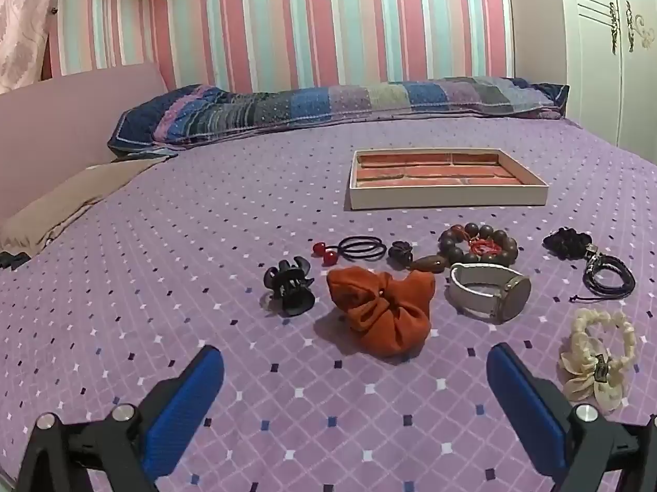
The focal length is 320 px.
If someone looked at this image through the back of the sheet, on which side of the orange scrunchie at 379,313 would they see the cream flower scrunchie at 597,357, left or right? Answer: left
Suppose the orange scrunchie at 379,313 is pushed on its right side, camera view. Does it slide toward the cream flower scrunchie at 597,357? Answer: no
